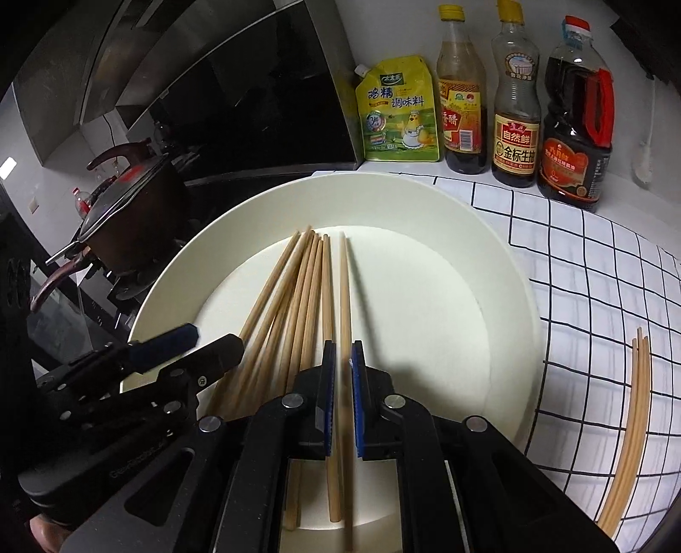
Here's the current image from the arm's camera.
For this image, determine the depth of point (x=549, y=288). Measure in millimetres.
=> 185 millimetres
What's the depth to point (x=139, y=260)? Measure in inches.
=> 11.0 inches
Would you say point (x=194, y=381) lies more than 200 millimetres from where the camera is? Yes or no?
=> no
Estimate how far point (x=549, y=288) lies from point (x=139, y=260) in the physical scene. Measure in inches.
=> 18.9 inches
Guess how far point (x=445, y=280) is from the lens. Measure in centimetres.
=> 19.4 centimetres
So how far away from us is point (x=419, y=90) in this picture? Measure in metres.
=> 0.290 metres
